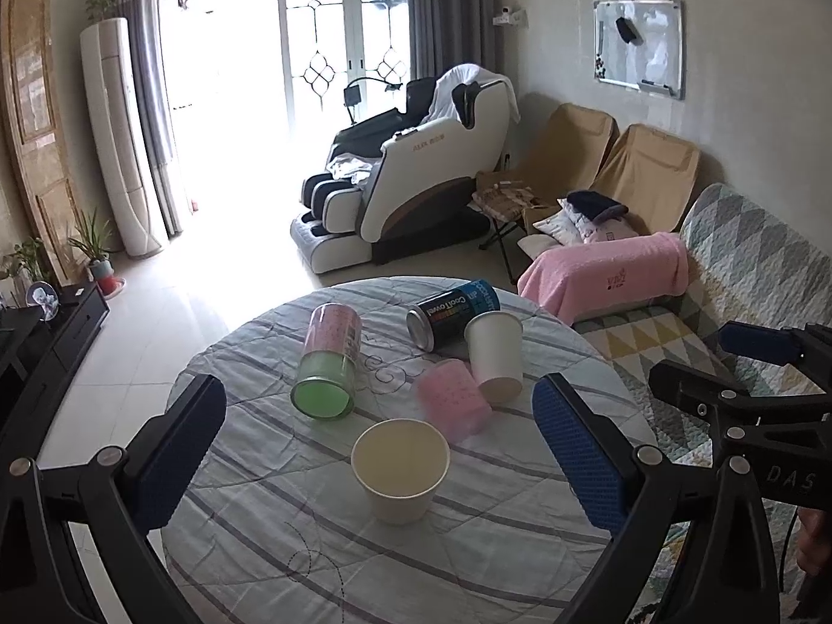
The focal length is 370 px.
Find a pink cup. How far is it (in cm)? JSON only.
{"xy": [453, 404], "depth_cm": 32.5}
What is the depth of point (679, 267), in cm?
89.9
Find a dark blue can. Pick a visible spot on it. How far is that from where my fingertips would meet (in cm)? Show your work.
Where the fingertips would meet: pixel (375, 366), depth ≈ 13.1 cm
Dark blue can: pixel (437, 322), depth ≈ 42.5 cm
Ahead = object depth - fingertip depth = 42.5 - 13.1 = 29.4 cm
Right of the fingertips ≈ 7.0 cm
Down from the fingertips ≈ 2.7 cm
Straight-line distance = sqrt(ahead^2 + right^2 + down^2) = sqrt(29.4^2 + 7.0^2 + 2.7^2) = 30.3 cm
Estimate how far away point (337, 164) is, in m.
2.104
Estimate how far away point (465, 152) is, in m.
1.858
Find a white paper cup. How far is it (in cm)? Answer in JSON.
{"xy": [400, 459], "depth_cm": 25.3}
